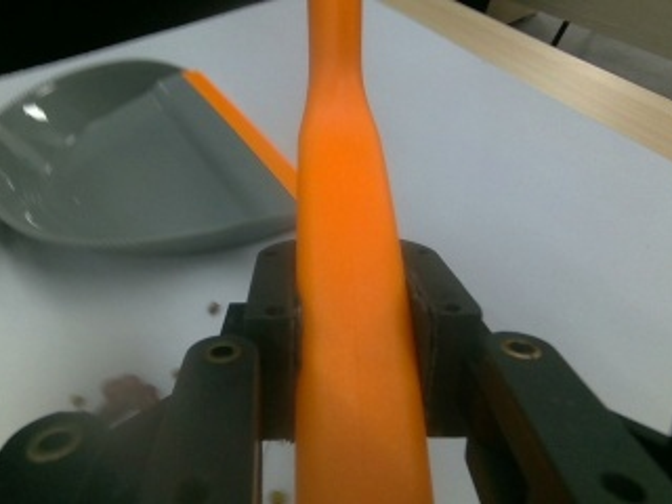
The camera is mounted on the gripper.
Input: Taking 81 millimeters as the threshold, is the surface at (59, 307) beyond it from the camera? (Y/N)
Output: Y.
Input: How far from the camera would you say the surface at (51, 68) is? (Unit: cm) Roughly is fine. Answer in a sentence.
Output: In this image, the depth of the surface at (51, 68) is roughly 33 centimeters.
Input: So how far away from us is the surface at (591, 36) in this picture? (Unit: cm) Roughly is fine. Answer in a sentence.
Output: The range from the camera to the surface at (591, 36) is 169 centimeters.
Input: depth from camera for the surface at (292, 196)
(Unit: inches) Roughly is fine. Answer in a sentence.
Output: From where the picture was taken, the surface at (292, 196) is about 9 inches away.
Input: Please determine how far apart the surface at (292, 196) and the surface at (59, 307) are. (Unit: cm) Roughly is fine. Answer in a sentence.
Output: The actual distance between the surface at (292, 196) and the surface at (59, 307) is close to 12 centimeters.
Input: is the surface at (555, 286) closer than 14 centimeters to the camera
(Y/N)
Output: N.
